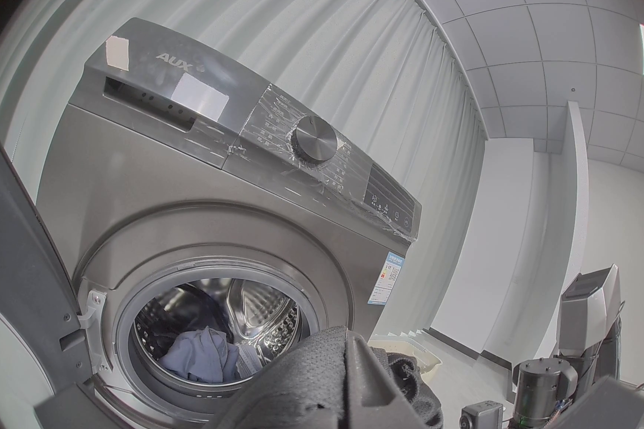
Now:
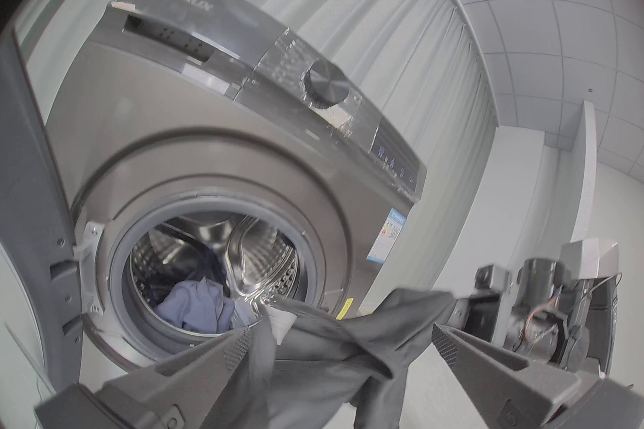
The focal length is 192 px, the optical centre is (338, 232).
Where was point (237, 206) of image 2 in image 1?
[234, 272]
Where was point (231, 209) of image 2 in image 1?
[229, 274]
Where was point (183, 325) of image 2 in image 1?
[188, 376]
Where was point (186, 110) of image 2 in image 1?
[175, 183]
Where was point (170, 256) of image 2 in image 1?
[172, 301]
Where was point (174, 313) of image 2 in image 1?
[180, 364]
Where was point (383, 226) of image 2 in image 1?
[382, 270]
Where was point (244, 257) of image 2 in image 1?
[245, 301]
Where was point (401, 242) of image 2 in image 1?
[403, 268]
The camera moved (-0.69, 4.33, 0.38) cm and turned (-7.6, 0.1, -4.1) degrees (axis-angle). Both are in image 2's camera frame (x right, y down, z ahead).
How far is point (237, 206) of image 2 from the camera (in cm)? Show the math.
Match in image 1: (234, 272)
Lens distortion: too large to triangulate
Depth ~ 21.4 cm
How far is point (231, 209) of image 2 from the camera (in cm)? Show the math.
Match in image 1: (229, 274)
Lens distortion: too large to triangulate
Depth ~ 21.1 cm
